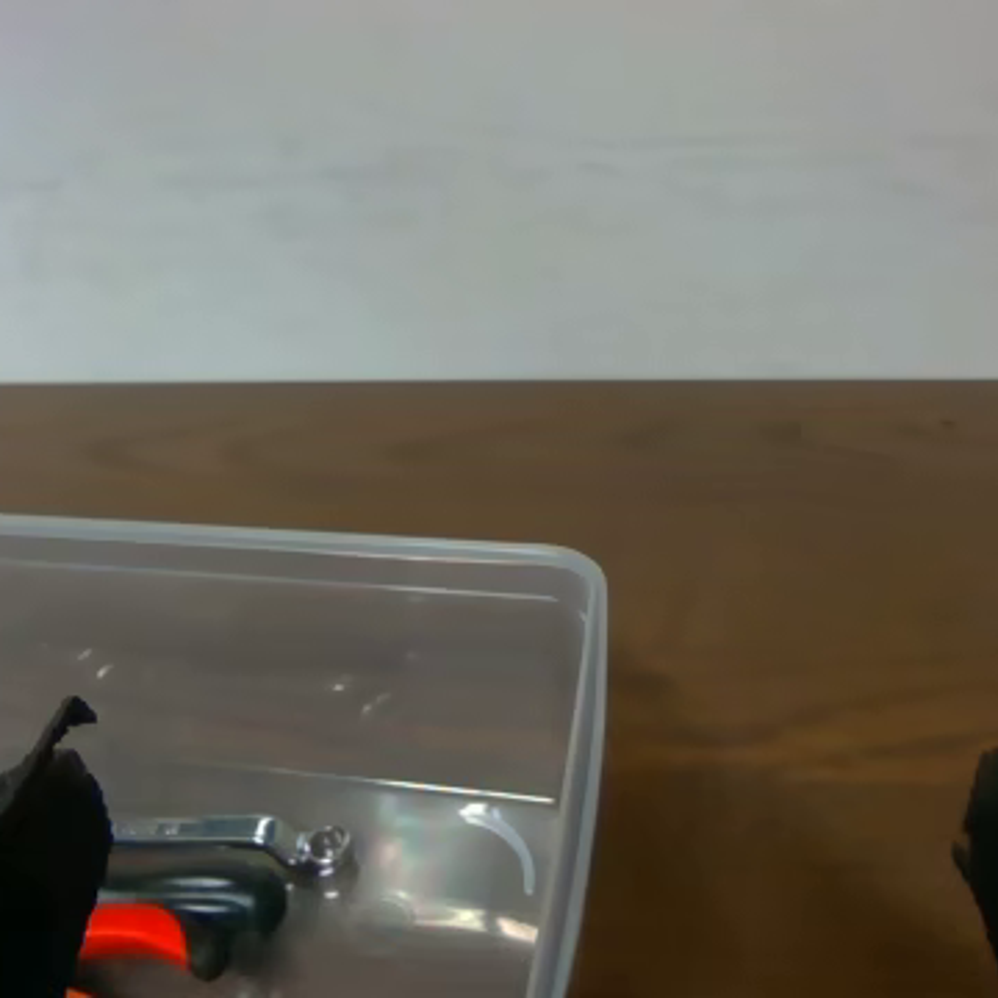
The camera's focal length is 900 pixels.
What's the lateral misalignment of the container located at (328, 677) relative to the jaws? Roughly is fine. Write numbers in words.
Answer:
Seven centimetres to the left
Guess how far the container is from the lens. Roughly is fine. Write numbers in words.
Answer:
Thirty centimetres
